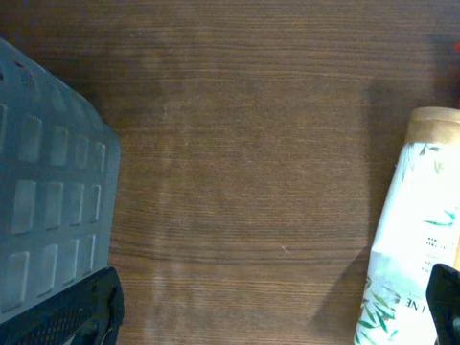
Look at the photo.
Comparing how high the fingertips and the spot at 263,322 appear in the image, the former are higher.
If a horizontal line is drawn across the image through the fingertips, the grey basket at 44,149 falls above it.
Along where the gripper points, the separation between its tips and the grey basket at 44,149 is 8.6 centimetres.
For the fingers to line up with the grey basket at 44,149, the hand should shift 12.7 centimetres left.
